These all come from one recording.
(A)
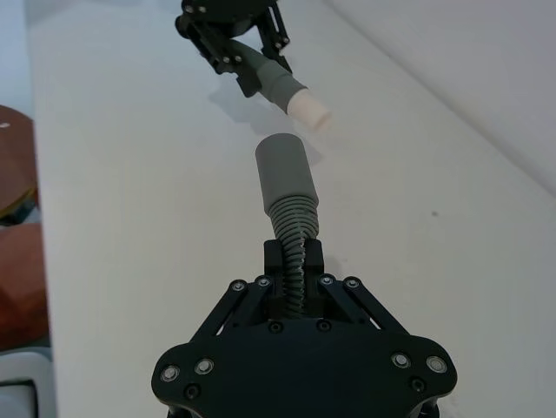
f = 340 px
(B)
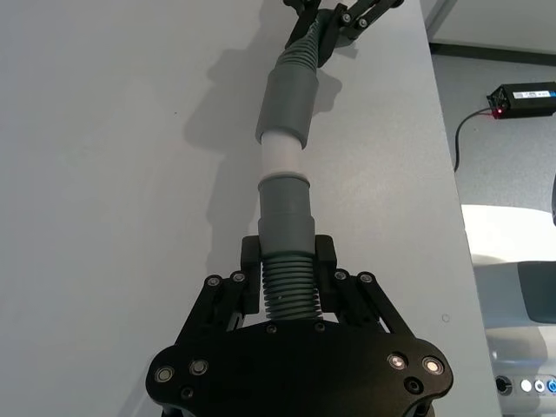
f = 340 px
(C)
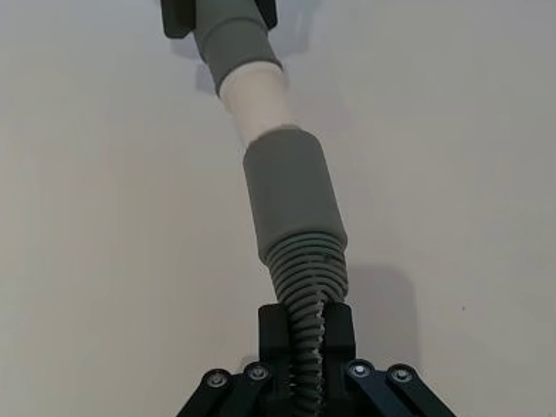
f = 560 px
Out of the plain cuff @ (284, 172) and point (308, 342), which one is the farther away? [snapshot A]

It would be the plain cuff @ (284, 172).

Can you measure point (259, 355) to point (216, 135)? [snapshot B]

My estimate is 175 mm.

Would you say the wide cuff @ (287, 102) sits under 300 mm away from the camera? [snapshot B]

Yes.

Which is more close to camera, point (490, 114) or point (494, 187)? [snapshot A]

Point (494, 187) is nearer the lens.

